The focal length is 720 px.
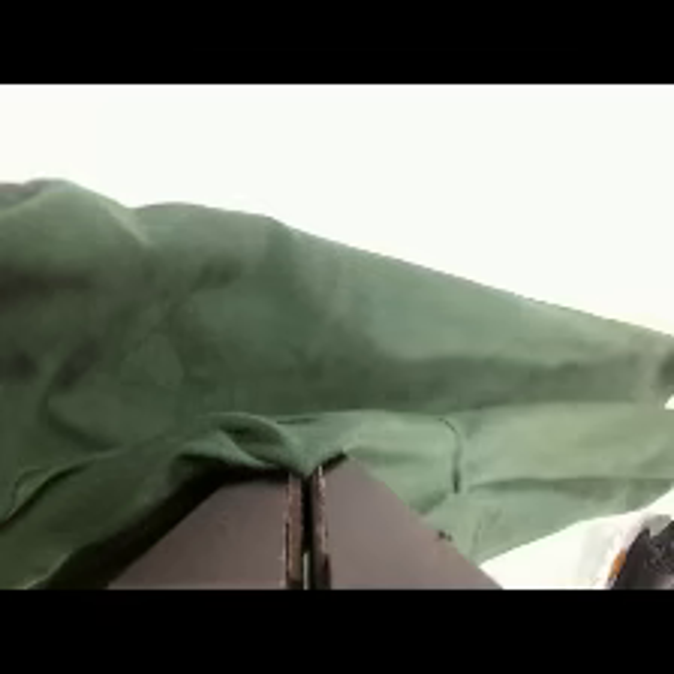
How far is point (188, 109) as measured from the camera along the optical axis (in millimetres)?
198

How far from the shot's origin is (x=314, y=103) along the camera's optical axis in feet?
0.759

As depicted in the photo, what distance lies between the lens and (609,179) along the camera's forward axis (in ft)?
1.333

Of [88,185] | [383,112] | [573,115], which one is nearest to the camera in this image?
[88,185]

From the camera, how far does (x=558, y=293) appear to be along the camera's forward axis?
1.323 ft

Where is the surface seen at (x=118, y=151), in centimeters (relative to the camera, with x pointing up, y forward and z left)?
(5.1, 18.6, 5.0)

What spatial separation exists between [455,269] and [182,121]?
160 millimetres

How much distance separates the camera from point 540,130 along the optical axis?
33.8 centimetres

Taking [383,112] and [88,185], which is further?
[383,112]

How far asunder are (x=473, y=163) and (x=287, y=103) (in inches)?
4.44

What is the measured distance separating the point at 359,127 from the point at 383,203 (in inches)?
1.28

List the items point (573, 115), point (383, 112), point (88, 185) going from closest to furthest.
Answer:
point (88, 185) < point (383, 112) < point (573, 115)

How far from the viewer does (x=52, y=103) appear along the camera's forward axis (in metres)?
0.170

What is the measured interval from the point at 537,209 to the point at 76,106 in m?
0.249

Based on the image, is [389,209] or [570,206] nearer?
[389,209]

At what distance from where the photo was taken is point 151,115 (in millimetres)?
190

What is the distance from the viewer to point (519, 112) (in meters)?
0.321

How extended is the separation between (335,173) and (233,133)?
1.88 inches

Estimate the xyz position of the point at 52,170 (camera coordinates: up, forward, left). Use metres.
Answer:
(0.043, 0.175, 0.063)

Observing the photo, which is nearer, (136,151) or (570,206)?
(136,151)

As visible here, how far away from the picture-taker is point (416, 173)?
0.921ft

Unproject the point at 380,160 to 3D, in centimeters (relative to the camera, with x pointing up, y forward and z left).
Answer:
(6.8, 26.3, -2.4)
